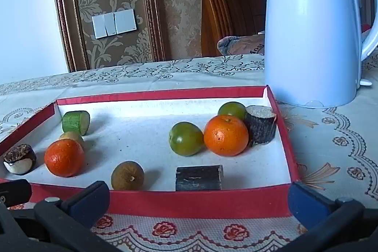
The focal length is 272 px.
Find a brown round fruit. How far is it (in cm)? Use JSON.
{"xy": [127, 175], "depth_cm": 21.3}
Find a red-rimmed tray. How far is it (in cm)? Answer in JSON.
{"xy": [191, 202], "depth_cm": 18.1}
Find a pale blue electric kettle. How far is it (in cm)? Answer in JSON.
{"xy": [315, 21], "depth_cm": 31.2}
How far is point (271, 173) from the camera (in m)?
0.231
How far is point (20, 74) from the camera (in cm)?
88.3
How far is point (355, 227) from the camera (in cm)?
7.5
